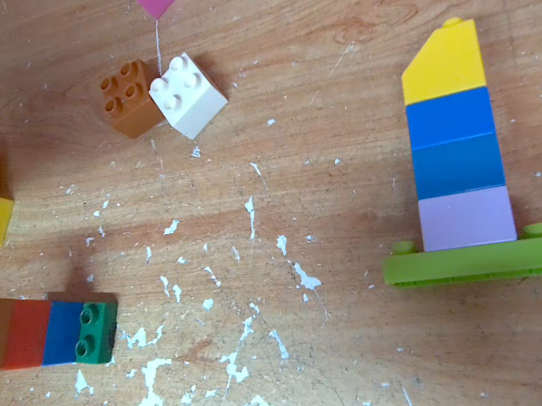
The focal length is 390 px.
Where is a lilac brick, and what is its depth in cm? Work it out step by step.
Pixel: (469, 218)
Edges: (421, 225), (511, 212)
Span in the image = sqrt((511 - 421)**2 + (225 - 212)**2) = 91 px
Real span ~ 3.2 cm
Distance from the camera = focal length * real span / span in the image = 390 * 3.2 / 91 = 13.7 cm
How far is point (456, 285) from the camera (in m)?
0.169
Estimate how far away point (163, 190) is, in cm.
23.6
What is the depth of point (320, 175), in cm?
20.3
